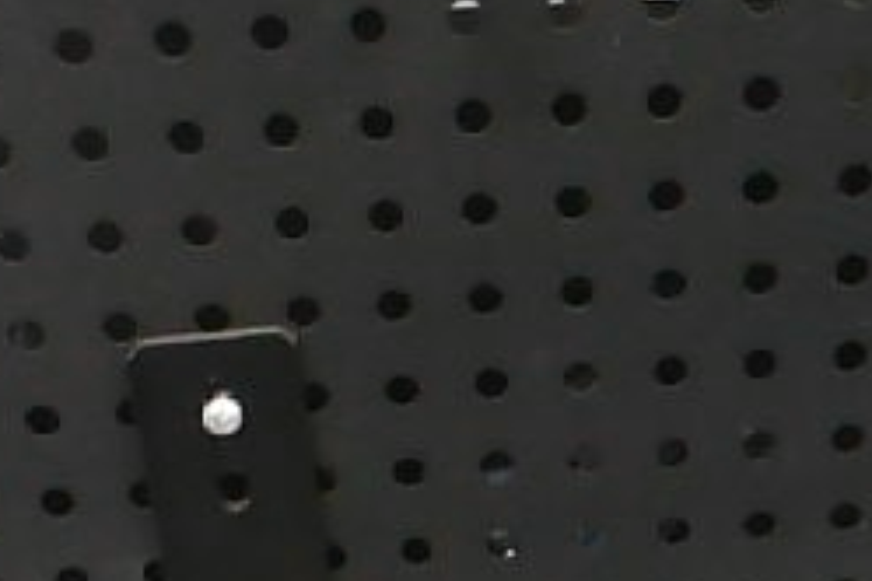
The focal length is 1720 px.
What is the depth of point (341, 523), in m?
0.319
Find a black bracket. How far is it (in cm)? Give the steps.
Location: (215, 397)
Opposite edges: (166, 577), (329, 550)
Size in the image = √((329 - 166)² + (577 - 550)²) = 165 px
Actual size ≈ 3.0 cm
Distance from the camera = focal length × actual size / size in the image = 1720 × 3.0 / 165 = 31.3 cm
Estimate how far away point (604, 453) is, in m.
0.314
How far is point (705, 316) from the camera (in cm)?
30.4
